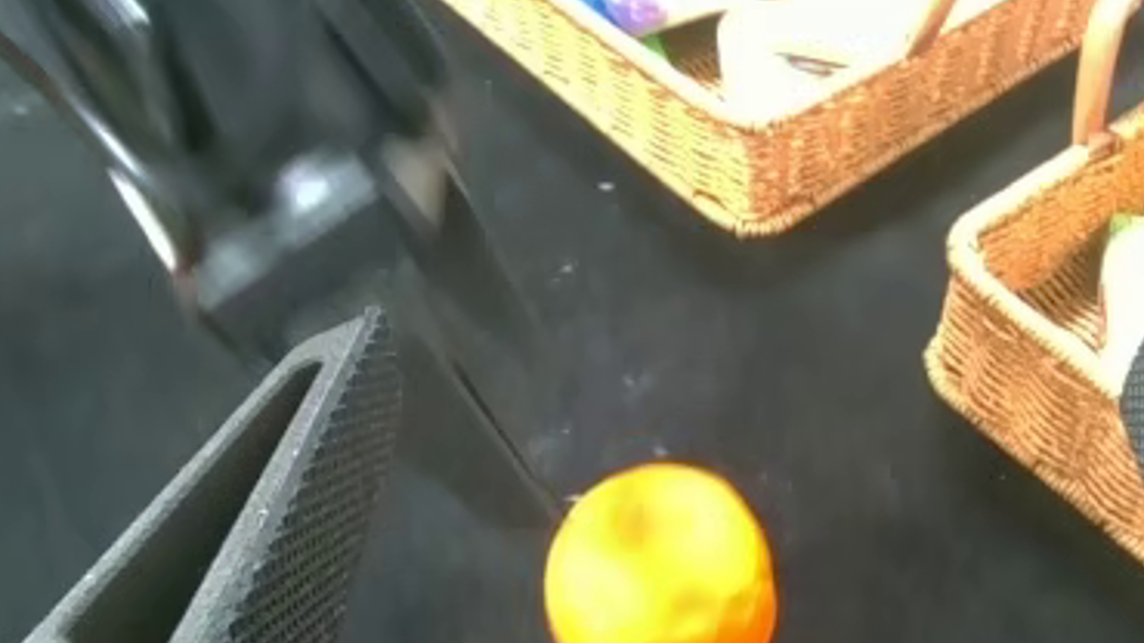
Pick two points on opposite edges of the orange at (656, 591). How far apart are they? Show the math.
Real size ≈ 7.0 cm
Edge pixels: (545, 591), (774, 591)
Apparent size = 774 − 545 = 229 px
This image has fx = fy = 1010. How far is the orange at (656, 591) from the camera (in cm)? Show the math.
Distance = focal length × real size ÷ apparent size = 1010 × 7.0 ÷ 229 = 30.9 cm
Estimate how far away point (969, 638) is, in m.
0.339
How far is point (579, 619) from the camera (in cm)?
29.6
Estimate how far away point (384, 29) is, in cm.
22.8
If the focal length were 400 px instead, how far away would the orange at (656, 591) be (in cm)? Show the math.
Distance = focal length × real size ÷ apparent size = 400 × 7.0 ÷ 229 = 12.2 cm
